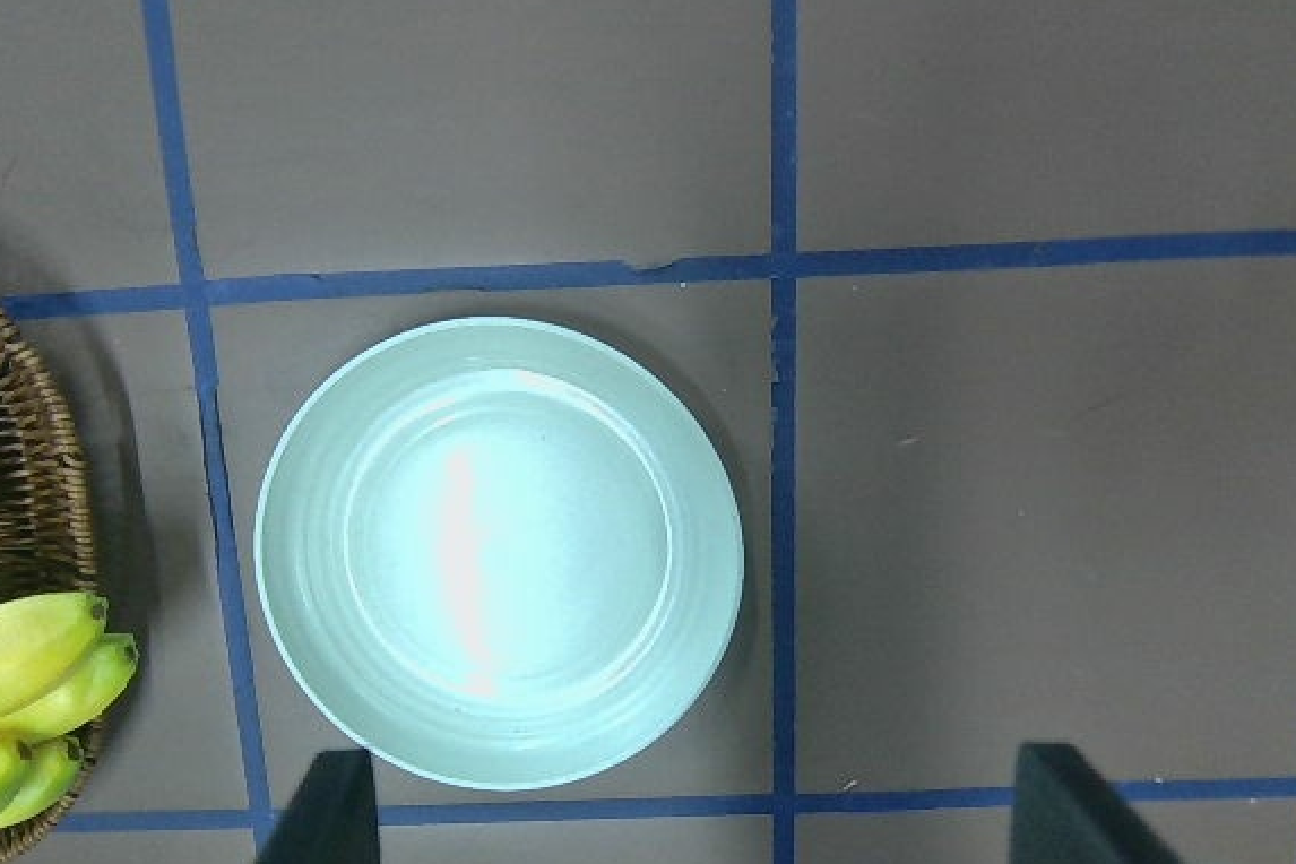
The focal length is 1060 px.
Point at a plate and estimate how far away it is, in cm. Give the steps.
Pixel: (500, 555)
Edges: (256, 553), (740, 553)
Span in the image = 740 - 256 = 484 px
Physical span ≈ 19.7 cm
Distance = focal length × physical span / span in the image = 1060 × 19.7 / 484 = 43.1 cm
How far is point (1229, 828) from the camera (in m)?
0.477
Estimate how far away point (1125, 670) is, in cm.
46.0
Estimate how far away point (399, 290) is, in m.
0.427
